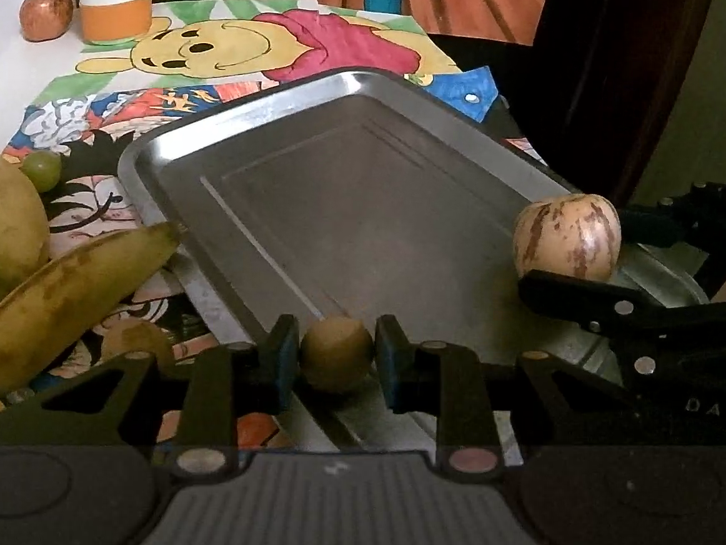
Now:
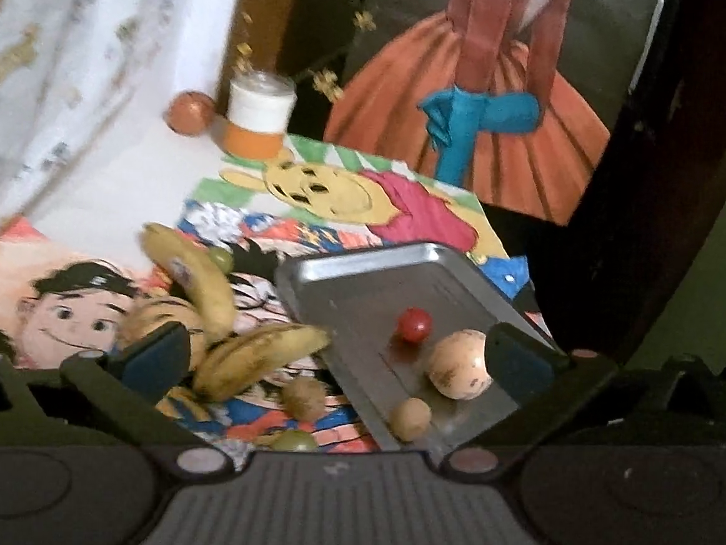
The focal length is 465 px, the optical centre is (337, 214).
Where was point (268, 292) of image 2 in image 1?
[112, 192]
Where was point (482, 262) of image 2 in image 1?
[427, 83]
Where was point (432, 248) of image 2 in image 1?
[350, 76]
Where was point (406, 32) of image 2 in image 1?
out of view
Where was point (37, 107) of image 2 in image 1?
out of view
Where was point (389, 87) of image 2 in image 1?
out of view
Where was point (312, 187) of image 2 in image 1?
[192, 49]
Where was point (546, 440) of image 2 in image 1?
on the gripper
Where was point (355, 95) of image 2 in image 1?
out of view
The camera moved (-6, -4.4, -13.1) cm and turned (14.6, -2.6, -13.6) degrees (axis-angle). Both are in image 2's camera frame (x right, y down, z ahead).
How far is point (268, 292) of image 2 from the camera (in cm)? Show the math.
Match in image 1: (112, 192)
Lens distortion: too large to triangulate
Depth ≈ 37.5 cm
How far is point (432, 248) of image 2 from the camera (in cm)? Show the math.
Match in image 1: (350, 76)
Lens distortion: small
Without the rotation = (350, 76) rotated by (-14.6, 2.6, 13.6) degrees = (387, 206)
Parallax in x = 387 − 432 = -45 px
Pixels from centre = 387 − 337 = 50 px
Depth = (focal length × move right − pixels from centre × move ahead) / parallax = (465 × (-6) − 50 × (-13.1)) / (-45) = (-2790 − (-655)) / (-45) = -2135 / (-45) = 47.4 cm
